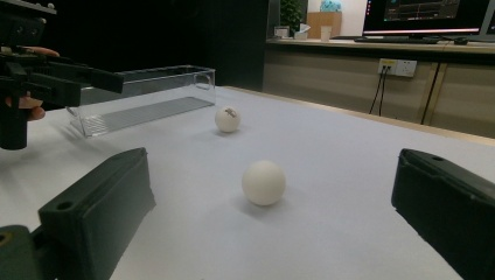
Q1. Compared to 7.9cm, is the white ball at (263, 177) wider?
A1. No

Q2. How far back from the lens is the white ball at (263, 177) (centimetres)?
A2. 21cm

